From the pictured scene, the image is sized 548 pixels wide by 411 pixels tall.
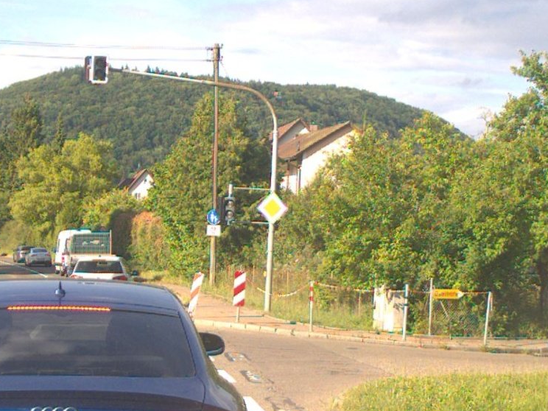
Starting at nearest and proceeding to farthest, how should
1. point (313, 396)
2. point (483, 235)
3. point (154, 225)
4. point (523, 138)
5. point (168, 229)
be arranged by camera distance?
1. point (313, 396)
2. point (483, 235)
3. point (523, 138)
4. point (168, 229)
5. point (154, 225)

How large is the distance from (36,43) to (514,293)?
2569 cm

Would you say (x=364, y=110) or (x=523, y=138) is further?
(x=364, y=110)

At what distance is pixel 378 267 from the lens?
27.6 m

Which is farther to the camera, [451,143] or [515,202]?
[451,143]

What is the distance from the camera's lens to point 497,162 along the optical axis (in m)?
28.3

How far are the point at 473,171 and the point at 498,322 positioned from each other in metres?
3.55

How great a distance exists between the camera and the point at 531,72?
2963 centimetres

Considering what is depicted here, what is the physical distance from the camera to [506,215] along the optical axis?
27.2m

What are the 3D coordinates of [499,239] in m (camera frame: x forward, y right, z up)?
(27.29, 5.04, -0.75)

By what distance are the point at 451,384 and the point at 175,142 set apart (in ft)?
135

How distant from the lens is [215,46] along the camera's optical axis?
169 feet

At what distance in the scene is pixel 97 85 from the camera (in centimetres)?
3067

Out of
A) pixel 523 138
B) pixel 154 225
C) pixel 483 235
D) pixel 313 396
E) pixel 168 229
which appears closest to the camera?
pixel 313 396

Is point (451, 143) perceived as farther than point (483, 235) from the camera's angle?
Yes

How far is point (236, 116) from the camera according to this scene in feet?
177

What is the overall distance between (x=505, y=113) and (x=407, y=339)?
6.97 metres

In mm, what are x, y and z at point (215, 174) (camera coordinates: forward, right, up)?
(51644, -2561, 1286)

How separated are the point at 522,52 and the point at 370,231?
18.6ft

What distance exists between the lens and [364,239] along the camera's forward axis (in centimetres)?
2836

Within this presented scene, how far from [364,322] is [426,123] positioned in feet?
16.0

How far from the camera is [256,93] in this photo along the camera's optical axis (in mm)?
31368

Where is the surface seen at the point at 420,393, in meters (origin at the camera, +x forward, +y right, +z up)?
(12.71, 1.55, -1.90)
